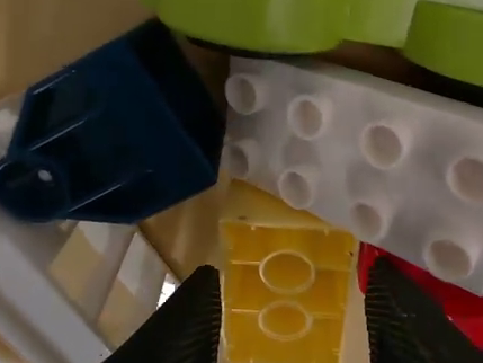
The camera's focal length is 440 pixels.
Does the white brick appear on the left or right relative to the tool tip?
Right.
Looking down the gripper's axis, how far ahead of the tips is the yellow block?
Approx. 0.6cm.
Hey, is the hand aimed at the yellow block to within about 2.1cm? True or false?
True.
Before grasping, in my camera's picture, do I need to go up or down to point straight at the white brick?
Up.
